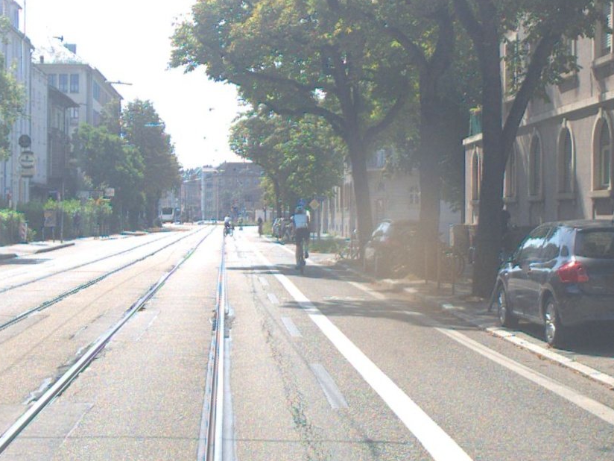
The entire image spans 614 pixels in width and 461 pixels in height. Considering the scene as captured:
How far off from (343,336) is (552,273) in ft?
9.28

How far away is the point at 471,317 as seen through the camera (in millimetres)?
19276

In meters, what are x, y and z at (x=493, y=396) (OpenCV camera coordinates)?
(1.65, 1.40, 10.74)

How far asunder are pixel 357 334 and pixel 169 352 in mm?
3473

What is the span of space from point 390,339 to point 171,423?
23.6ft

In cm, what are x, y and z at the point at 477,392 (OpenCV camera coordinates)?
(153, 139, 1094)

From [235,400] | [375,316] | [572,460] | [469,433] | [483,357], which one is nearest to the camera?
[572,460]

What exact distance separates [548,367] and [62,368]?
17.2 ft

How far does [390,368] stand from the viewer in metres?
12.5

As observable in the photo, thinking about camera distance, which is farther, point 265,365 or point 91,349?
point 91,349

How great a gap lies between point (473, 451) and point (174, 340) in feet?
24.3

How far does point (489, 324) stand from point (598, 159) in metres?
12.8

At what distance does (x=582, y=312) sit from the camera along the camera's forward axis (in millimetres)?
14678

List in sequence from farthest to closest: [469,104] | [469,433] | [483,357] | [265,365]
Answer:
[469,104], [483,357], [265,365], [469,433]

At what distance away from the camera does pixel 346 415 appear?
9429 millimetres

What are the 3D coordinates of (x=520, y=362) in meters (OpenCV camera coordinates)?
(2.39, 1.42, 13.62)

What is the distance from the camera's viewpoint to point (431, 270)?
2835 cm

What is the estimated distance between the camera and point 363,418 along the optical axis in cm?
933

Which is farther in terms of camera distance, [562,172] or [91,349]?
[562,172]

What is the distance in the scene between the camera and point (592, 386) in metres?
11.8

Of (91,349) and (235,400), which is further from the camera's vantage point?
(91,349)

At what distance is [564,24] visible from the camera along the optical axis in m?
21.6

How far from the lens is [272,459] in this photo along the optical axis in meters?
7.75
